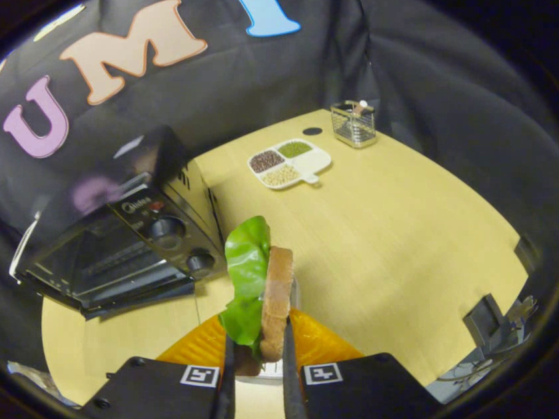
Question: Of the spot at (346,290) and the spot at (321,82), which lies nearer to the camera?
Answer: spot at (346,290)

Question: How far from the camera would you say the spot at (126,156) is (centimetres)? Leave out the unit.
Answer: 24.6

Question: In the actual world, the spot at (298,268) is how far from the spot at (420,318) (centimetres)? Leave out the unit.
Answer: 18.9

Question: How far are the spot at (321,82) and the spot at (126,156) from each other (centimetres)? Leave out the unit.
Answer: 66.3

